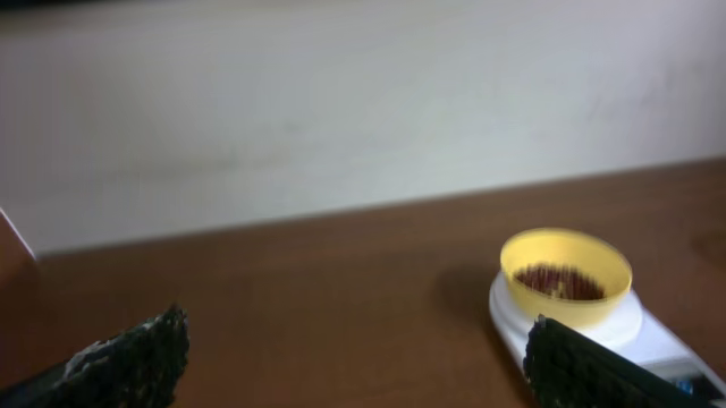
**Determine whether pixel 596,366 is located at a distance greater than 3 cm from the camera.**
Yep.

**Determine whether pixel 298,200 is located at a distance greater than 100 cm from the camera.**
Nope.

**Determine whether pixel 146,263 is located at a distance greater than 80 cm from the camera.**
Nope.

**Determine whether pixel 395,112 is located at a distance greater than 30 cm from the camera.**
Yep.

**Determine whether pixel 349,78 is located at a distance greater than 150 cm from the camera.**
Nope.

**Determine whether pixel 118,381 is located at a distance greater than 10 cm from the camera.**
Nope.

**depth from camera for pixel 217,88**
58.4 cm.

